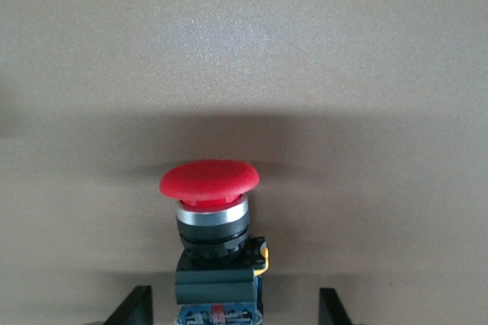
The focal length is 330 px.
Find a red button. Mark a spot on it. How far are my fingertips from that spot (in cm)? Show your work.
Where the fingertips would meet: at (238, 299), depth ≈ 16.4 cm
Red button: at (202, 183), depth ≈ 12.2 cm
Ahead = object depth − fingertip depth = 12.2 − 16.4 = -4.2 cm
Right of the fingertips ≈ -1.1 cm
Down from the fingertips ≈ -5.9 cm
Distance = √(ahead² + right² + down²) = √((-4.2)² + (-1.1)² + (-5.9)²) = 7.3 cm
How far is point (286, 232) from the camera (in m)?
0.15
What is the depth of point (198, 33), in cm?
13.2
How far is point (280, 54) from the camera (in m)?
0.13
